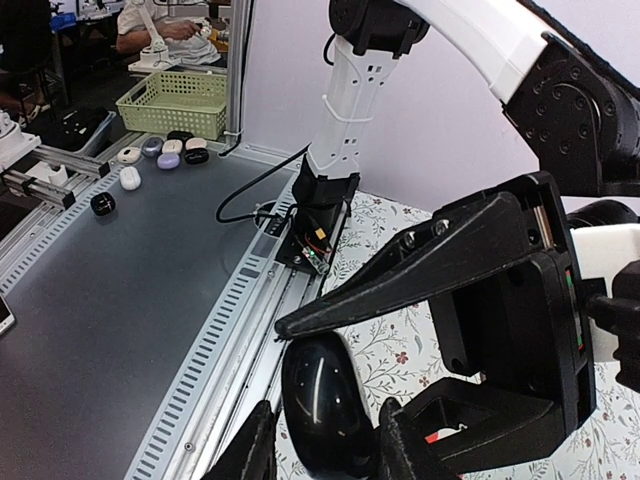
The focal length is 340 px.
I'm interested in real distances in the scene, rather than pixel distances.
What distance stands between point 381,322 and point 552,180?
40.5cm

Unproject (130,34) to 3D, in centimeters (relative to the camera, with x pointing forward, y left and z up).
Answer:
(103.4, 75.4, 80.3)

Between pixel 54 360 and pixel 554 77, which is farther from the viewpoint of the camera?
pixel 54 360

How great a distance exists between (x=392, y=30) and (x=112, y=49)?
4.12 metres

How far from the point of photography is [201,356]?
39.5cm

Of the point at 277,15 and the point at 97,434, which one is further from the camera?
the point at 277,15

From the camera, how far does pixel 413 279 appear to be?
0.285ft

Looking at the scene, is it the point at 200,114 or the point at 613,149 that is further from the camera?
the point at 200,114

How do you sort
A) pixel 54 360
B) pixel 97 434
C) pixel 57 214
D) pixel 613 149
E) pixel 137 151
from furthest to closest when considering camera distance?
pixel 137 151 → pixel 57 214 → pixel 54 360 → pixel 97 434 → pixel 613 149

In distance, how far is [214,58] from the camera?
136.3 cm

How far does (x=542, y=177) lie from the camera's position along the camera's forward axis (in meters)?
0.10

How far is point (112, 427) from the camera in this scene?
0.30 meters

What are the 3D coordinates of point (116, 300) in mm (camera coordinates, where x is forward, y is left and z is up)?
(425, 295, -90)

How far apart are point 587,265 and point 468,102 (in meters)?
0.59

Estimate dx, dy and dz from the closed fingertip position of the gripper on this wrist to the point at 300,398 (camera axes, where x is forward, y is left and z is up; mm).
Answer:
(-15, 7, 12)

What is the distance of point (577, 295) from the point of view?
9.3 cm

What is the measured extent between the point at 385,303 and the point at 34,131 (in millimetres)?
2813

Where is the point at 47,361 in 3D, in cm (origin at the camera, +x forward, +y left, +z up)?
(33.2, 36.6, -16.5)

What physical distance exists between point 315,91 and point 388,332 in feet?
1.56

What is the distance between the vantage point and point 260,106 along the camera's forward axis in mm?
693

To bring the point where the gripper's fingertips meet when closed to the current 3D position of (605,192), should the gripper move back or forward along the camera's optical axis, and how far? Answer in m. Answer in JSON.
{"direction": "forward", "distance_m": 0.027}

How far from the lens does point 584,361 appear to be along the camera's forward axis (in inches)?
3.60

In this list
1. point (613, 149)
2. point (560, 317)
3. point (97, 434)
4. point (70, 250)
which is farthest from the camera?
point (70, 250)

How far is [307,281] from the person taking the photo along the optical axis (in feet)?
1.68

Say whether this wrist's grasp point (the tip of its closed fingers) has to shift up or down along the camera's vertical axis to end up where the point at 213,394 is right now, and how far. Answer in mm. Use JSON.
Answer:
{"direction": "down", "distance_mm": 133}

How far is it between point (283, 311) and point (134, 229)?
29.9 cm

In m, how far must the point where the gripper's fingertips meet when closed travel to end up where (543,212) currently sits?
0.10
